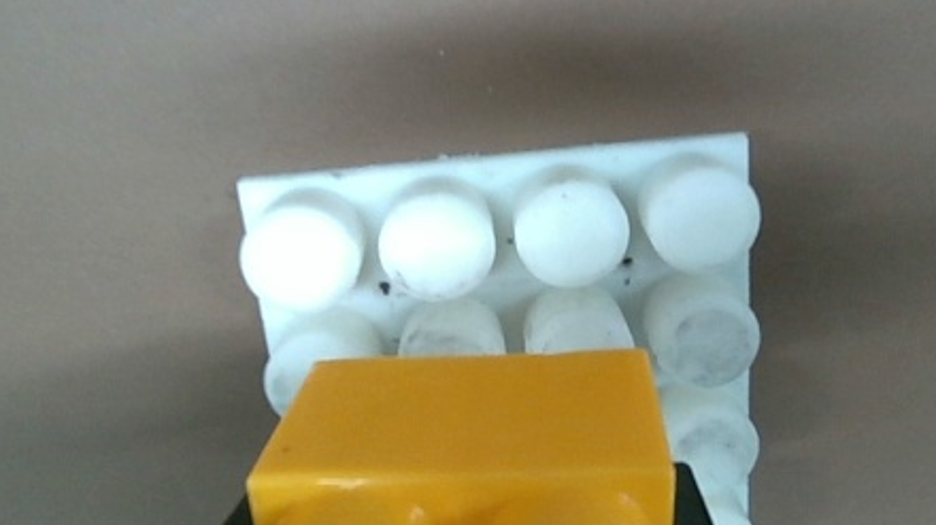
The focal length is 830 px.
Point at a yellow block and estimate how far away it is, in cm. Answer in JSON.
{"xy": [447, 500], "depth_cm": 12.0}
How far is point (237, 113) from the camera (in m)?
0.205
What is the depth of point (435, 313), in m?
0.209
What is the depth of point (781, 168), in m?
0.223
